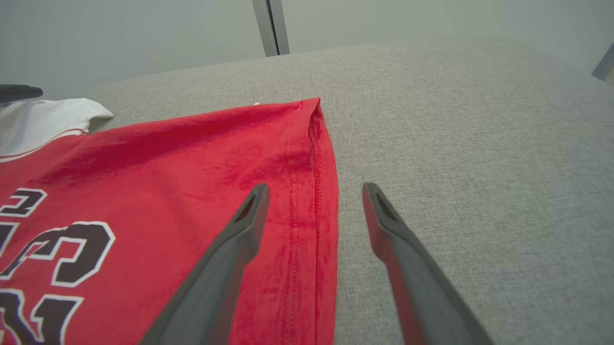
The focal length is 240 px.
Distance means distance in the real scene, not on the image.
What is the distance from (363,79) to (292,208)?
186 mm

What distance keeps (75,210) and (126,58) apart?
75.5 cm

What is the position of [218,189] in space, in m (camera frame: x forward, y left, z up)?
(0.168, 0.062, -0.013)

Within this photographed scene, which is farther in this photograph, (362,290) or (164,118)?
(164,118)

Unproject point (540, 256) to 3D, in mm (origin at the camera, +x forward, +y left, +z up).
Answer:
(125, -129, -47)

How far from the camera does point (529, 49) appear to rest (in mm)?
305

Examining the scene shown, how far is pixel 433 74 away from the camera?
264mm

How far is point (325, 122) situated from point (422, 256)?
0.540ft

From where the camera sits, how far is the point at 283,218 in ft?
0.498

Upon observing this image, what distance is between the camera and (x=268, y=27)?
0.661 meters

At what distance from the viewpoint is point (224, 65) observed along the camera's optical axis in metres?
0.373

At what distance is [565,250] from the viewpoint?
0.125 metres

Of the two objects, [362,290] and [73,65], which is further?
[73,65]

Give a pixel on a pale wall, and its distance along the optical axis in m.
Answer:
(144, 38), 0.669 m

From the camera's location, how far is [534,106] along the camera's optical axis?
8.20 inches

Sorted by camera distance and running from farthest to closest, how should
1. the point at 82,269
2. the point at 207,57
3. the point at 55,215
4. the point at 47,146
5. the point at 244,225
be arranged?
the point at 207,57, the point at 47,146, the point at 55,215, the point at 82,269, the point at 244,225

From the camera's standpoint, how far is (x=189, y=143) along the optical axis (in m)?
0.195
